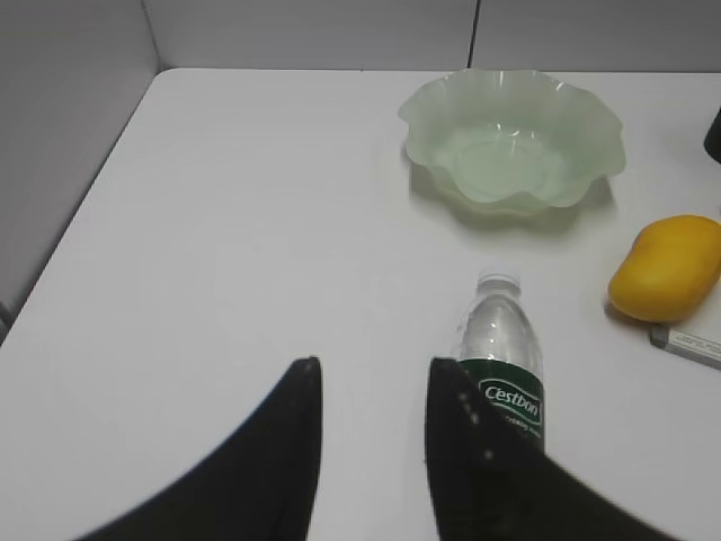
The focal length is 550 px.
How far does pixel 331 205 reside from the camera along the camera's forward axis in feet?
1.74

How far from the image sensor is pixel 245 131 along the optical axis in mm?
618

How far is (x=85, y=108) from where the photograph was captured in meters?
0.55

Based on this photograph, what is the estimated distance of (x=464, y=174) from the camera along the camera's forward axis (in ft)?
1.83

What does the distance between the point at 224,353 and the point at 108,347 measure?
3.49 inches

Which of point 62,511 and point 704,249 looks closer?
point 62,511

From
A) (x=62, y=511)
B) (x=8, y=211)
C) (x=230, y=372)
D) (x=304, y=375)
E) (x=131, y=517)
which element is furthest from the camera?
(x=8, y=211)

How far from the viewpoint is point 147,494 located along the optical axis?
34.8 cm

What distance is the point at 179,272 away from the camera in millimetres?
474

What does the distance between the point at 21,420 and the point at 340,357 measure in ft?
0.73

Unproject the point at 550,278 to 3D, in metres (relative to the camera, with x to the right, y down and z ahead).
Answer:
(0.159, 0.024, 0.465)

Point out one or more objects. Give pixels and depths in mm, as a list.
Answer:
- mango (667,269): 403 mm
- plate (513,140): 592 mm
- bottle (504,361): 352 mm

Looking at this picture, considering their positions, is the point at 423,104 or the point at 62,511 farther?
the point at 423,104

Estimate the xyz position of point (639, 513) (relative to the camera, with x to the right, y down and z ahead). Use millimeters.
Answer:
(168, 159, 337)

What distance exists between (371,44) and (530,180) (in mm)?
273

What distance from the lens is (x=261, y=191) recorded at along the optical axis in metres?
0.55

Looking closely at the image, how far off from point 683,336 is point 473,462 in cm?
40.4

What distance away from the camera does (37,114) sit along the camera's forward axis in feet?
1.57
